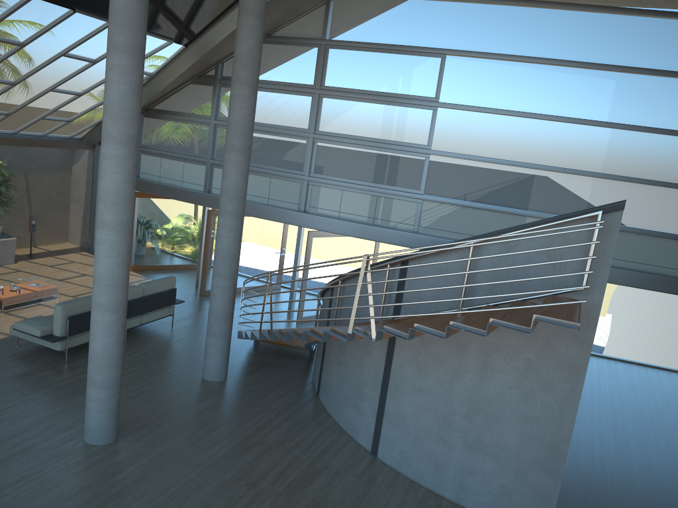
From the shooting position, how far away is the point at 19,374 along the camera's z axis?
27.2 feet

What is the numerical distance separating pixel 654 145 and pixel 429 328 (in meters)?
7.34

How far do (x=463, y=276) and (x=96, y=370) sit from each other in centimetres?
424

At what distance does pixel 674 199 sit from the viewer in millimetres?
10427

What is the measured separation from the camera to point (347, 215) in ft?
39.6

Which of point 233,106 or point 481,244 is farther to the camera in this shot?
point 233,106

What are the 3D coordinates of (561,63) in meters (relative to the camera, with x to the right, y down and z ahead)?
(3.96, -3.38, 10.43)

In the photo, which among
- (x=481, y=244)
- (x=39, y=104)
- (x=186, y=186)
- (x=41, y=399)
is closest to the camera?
(x=481, y=244)

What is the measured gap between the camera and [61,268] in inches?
546

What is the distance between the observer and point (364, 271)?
5648 millimetres

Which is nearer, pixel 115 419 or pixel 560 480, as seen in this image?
pixel 560 480

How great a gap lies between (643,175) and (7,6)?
34.7 ft

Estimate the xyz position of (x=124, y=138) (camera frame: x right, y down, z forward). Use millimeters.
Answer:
(-2256, -1217, 6185)

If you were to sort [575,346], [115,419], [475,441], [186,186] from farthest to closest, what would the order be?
[186,186]
[115,419]
[475,441]
[575,346]

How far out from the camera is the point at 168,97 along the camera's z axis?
13.8 m

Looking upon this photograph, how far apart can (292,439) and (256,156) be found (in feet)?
23.0

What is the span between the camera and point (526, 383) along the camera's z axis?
6116mm

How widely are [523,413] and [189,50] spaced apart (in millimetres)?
9237

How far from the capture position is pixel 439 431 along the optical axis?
6708 mm

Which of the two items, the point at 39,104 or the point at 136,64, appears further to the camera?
the point at 39,104

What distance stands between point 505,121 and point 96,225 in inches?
298

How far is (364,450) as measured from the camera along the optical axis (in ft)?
24.7

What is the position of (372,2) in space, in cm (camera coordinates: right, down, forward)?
(65, -487, 1134)
